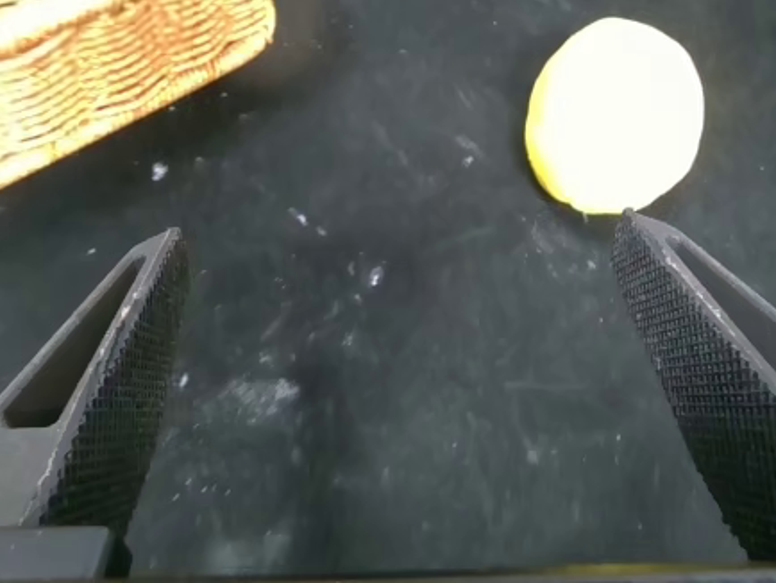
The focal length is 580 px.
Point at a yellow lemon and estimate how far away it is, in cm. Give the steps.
Location: (612, 129)
Endpoints: (572, 207), (659, 32)
Span in the image = sqrt((659 - 572)^2 + (207 - 32)^2) = 195 px
Physical span: about 7.5 cm
Distance = focal length * physical span / span in the image = 580 * 7.5 / 195 = 22.3 cm
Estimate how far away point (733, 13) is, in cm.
31.5
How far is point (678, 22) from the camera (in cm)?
30.4
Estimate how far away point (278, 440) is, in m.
0.191
